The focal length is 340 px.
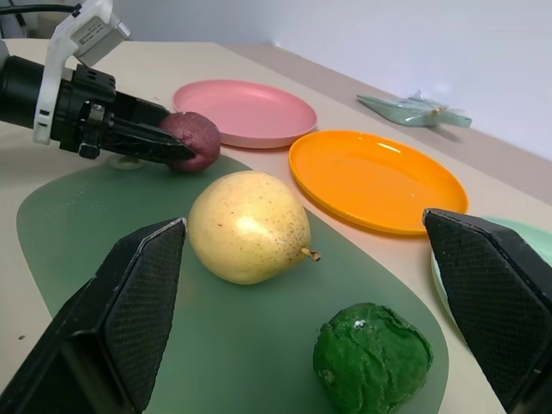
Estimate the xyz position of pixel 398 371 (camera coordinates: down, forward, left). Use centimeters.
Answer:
(7.4, 15.1, -5.6)

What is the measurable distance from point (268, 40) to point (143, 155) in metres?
0.778

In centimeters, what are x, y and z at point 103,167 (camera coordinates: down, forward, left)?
(-3.5, 30.8, 15.5)

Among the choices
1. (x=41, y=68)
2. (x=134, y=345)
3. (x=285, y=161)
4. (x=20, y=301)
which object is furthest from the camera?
(x=285, y=161)

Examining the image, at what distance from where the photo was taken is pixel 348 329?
0.541 ft

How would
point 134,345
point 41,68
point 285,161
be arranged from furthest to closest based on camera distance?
point 285,161 > point 41,68 > point 134,345

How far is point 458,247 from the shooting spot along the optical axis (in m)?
0.083

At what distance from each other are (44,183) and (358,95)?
532 mm

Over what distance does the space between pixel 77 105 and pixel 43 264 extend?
0.111 meters

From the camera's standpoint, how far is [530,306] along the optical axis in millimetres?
61

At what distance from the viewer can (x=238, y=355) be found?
19.2 cm

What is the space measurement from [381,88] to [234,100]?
399mm

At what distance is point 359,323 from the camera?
16.8 cm

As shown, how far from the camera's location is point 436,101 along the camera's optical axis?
2.211ft

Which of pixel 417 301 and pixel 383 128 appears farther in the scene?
pixel 383 128

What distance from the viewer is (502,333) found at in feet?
0.225

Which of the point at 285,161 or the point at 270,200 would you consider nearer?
the point at 270,200

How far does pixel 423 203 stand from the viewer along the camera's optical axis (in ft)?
1.190

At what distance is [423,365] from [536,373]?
0.108 metres

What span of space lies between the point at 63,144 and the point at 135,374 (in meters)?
0.239

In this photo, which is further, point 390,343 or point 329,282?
point 329,282

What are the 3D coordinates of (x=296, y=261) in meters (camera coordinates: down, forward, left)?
(0.032, 0.196, -0.013)

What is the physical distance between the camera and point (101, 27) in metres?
0.218
